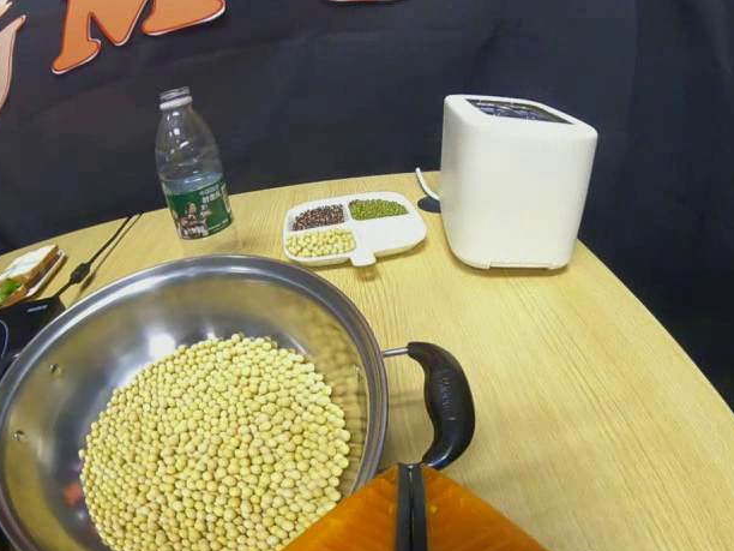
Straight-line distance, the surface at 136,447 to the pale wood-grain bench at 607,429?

approx 0.312 metres

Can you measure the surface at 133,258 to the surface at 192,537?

Close to 0.422 metres.

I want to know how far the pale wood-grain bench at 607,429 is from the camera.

It's roughly 0.192 metres from the lens.

